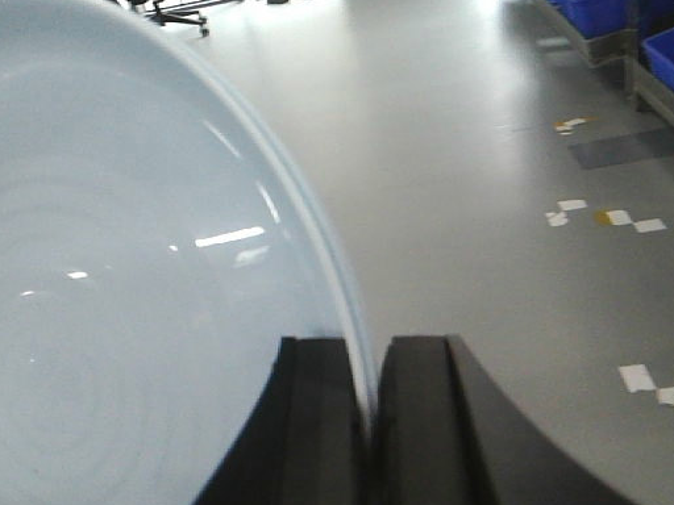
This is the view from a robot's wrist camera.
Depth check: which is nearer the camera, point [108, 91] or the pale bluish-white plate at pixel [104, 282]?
point [108, 91]

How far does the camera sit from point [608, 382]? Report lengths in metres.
about 1.332 m

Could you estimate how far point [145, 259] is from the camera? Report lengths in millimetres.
about 245 mm

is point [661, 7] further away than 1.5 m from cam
yes

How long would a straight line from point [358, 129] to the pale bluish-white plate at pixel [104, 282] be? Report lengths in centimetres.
about 242.8 cm

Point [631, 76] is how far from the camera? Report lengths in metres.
about 2.212 m

